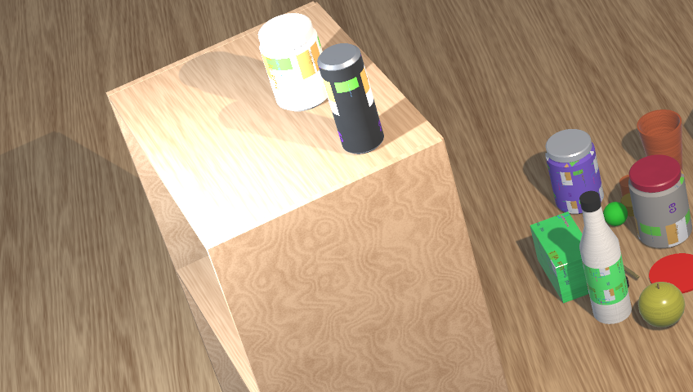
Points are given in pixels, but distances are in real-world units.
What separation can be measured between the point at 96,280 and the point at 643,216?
0.976 metres

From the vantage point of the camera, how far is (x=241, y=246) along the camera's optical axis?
86.04 inches

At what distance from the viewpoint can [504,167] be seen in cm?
322.3

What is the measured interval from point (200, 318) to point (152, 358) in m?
0.337

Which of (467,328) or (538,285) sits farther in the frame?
(538,285)

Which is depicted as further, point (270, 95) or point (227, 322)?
point (227, 322)

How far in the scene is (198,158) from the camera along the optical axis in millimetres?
2320

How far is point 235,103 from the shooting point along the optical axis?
2400 millimetres

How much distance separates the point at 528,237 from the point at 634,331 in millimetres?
307

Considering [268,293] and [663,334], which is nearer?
[268,293]

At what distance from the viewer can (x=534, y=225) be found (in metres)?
2.959

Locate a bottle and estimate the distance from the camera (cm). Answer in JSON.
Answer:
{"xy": [602, 264], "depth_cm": 277.6}

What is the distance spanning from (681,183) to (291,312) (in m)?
0.884

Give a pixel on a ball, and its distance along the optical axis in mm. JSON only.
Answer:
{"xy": [615, 213], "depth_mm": 3003}

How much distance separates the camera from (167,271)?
10.564 feet

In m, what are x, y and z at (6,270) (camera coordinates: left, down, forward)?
(0.617, 0.136, 3.336)

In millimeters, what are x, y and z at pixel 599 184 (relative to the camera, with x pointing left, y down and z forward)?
(-421, -20, 3060)

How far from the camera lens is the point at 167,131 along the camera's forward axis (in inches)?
93.89

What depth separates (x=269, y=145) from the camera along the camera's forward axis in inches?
90.78
